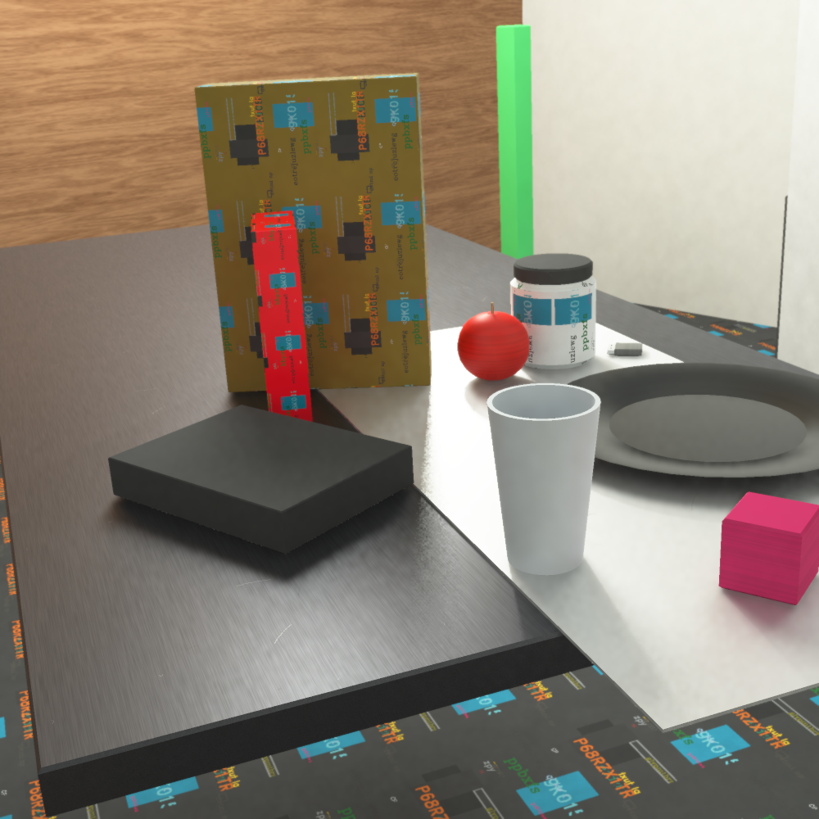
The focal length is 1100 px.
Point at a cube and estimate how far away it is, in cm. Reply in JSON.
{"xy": [770, 547], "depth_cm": 61.2}
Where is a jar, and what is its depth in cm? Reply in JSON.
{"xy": [556, 308], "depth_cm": 101.7}
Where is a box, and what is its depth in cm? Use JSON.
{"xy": [340, 214], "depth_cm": 96.6}
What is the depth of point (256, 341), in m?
1.008
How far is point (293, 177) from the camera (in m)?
0.956
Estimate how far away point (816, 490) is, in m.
0.759
